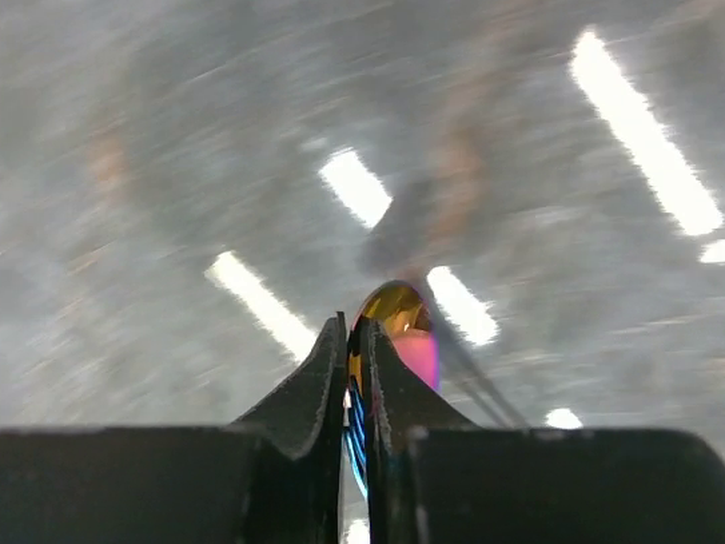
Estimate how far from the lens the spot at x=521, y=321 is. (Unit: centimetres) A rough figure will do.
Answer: About 16 cm
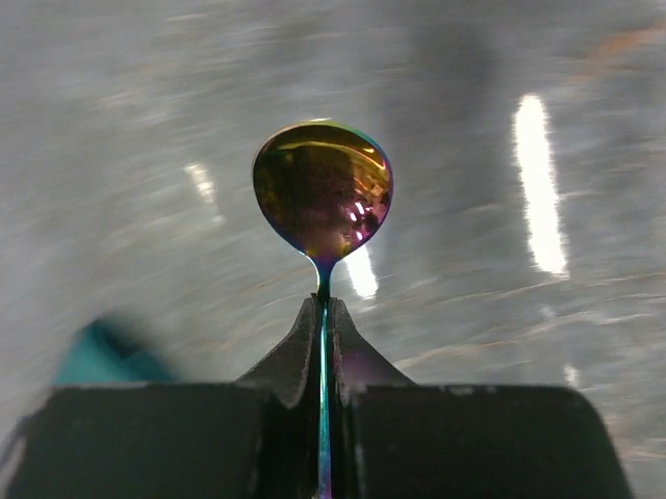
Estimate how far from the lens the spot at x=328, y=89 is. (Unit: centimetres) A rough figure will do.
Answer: About 18 cm
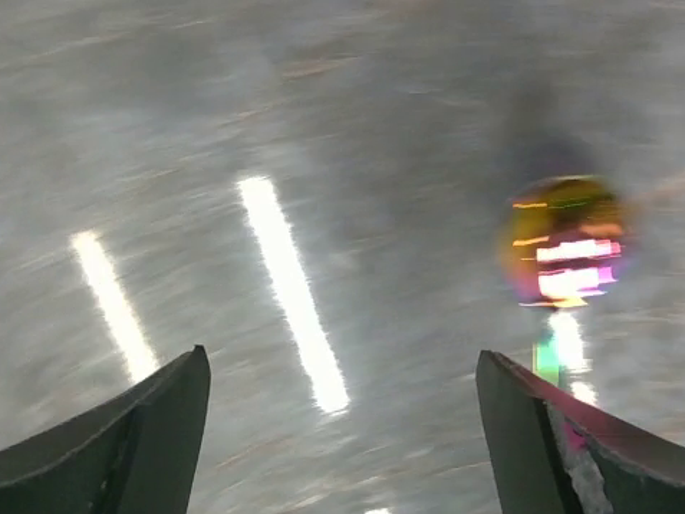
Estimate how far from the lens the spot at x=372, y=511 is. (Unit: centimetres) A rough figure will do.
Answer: About 24 cm
